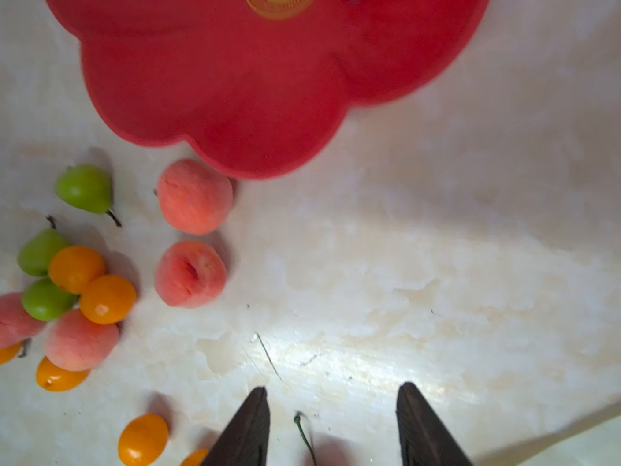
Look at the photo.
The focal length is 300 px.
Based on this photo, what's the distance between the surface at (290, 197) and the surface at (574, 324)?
17.9 centimeters.
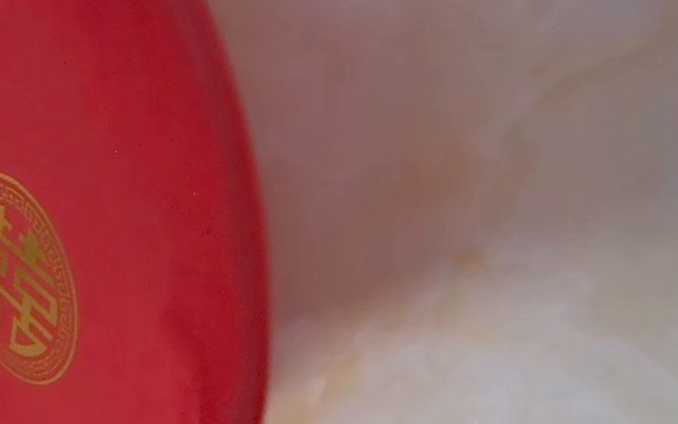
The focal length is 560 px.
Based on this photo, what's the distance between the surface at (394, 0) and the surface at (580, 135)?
4.3 centimeters.
